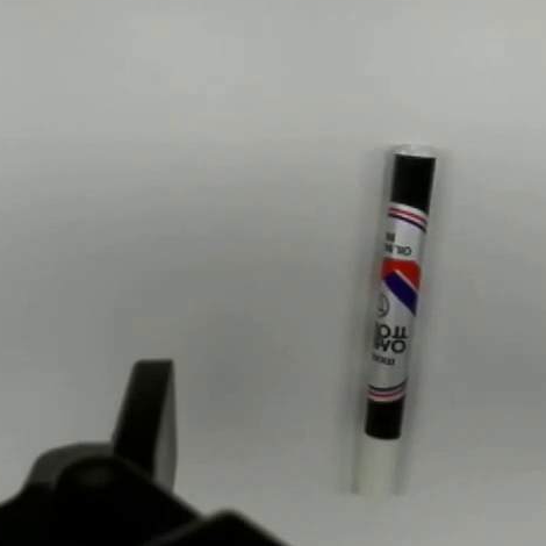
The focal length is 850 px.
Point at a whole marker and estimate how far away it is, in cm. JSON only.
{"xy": [393, 325], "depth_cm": 34.0}
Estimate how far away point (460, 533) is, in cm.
37.2
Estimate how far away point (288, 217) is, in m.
0.34
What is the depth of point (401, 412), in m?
0.35
